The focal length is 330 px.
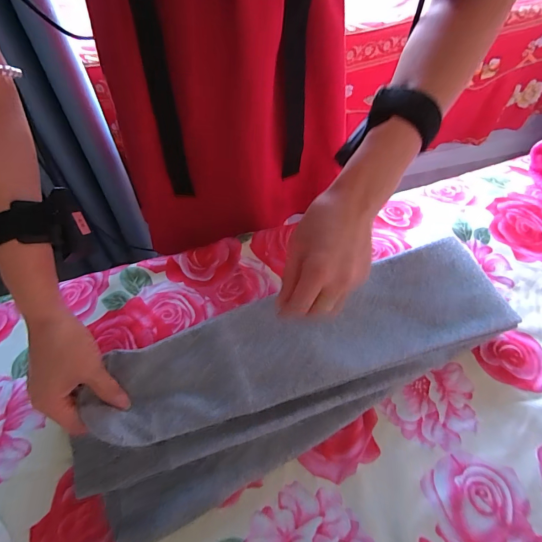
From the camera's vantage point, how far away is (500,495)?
0.339 meters

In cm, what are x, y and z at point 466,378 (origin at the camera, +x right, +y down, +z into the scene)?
(22.5, 12.4, 39.7)

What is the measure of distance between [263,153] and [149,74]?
0.582 ft

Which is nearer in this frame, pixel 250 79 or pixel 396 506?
pixel 396 506

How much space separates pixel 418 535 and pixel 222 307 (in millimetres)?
293

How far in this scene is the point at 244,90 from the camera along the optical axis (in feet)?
1.270

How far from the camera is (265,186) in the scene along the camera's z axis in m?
0.521

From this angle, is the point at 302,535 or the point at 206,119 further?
the point at 206,119

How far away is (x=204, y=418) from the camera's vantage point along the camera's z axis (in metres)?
0.315

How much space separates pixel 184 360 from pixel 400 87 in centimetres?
31.6

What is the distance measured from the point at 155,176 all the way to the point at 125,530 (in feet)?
1.346

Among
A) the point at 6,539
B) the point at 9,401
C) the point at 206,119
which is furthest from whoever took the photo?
the point at 206,119

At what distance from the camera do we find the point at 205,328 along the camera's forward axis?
34.4cm

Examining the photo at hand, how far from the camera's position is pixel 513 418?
378 millimetres

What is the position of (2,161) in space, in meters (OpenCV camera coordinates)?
(-0.222, -0.091, 0.253)

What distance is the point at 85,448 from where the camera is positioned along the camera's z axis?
308 mm

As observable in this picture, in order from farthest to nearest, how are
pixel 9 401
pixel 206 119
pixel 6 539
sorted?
1. pixel 206 119
2. pixel 9 401
3. pixel 6 539

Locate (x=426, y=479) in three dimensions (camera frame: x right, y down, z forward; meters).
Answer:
(0.152, 0.205, 0.340)

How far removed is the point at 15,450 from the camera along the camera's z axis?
313 mm

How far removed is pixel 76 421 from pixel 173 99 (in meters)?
0.361

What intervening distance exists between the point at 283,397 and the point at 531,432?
27.2cm

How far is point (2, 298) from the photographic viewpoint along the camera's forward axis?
16.94 inches
